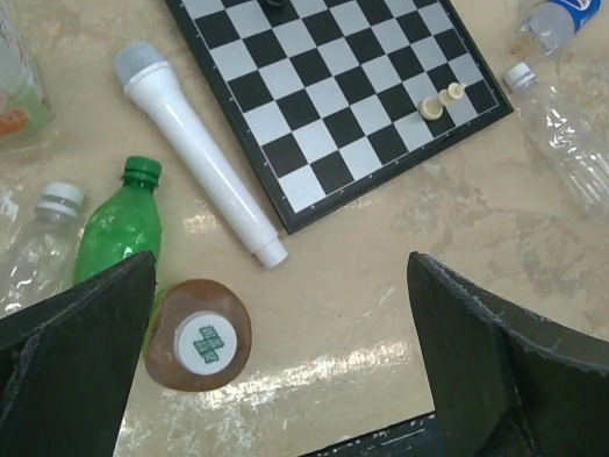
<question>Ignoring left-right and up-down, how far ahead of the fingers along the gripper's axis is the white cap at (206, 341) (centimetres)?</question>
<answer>That'd be 1.0 centimetres.</answer>
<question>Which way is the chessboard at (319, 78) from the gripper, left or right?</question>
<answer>Right!</answer>
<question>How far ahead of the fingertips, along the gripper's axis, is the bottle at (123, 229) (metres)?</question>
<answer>Approx. 0.125 metres.</answer>
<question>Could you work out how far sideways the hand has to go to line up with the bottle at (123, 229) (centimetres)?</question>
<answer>Close to 13.1 centimetres to the left.</answer>
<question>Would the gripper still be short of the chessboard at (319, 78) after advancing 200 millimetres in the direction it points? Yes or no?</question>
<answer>Yes.</answer>
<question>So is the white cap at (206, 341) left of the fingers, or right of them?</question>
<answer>The white cap at (206, 341)? left.</answer>
